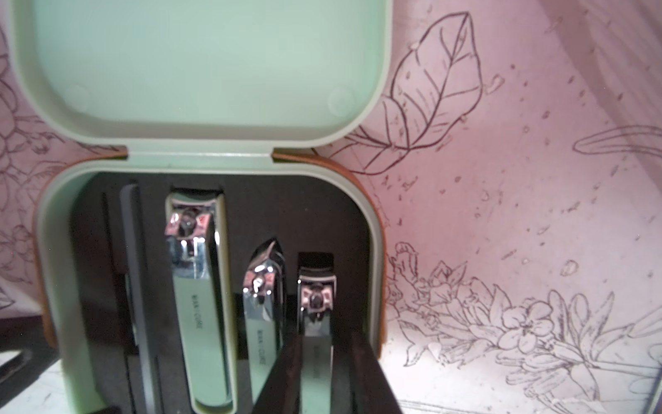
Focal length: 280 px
Relative to the camera, the spot at (95, 248) sits at a depth of 9.2 cm.
Relative to the camera, the spot at (449, 389) is deeper than the small clipper at (315, 291) by 2.9 cm.
The distance from the camera to the open case at (51, 256) is 8.7 cm.
The estimated depth of the spot at (8, 96) from the camera is 9.3 cm.
